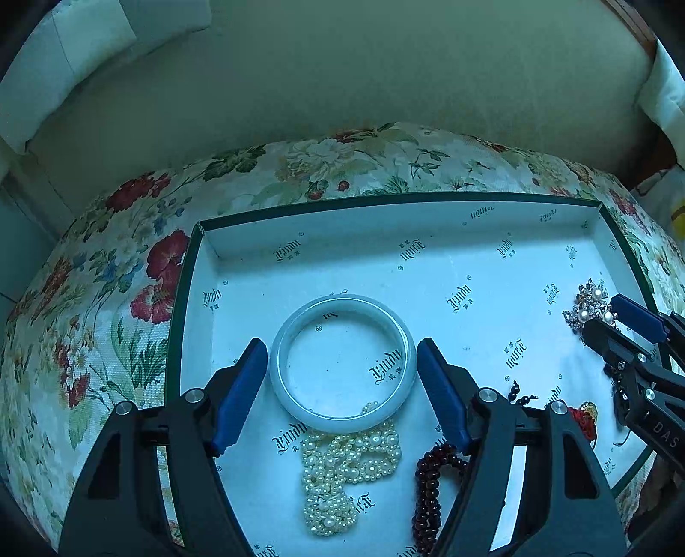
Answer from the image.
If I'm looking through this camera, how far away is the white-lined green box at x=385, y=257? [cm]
15.8
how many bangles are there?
there's just one bangle.
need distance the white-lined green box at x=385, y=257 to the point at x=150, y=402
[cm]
17.2
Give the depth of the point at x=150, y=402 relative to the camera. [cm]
11.3
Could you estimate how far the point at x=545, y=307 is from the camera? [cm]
13.6
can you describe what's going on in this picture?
a shallow white-lined box with a dark green rim sits on floral upholstery, holding several pieces of jewelry, including a pale bangle, a pile of pearly beads, a string of dark red beads and a sparkly brooch. black gripper fingers with blue pads reach in from the bottom, on either side of the bangle. another black gripper-like part with blue pads comes in from the right, by the brooch.
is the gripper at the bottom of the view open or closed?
it's open, with its two fingers spread apart.
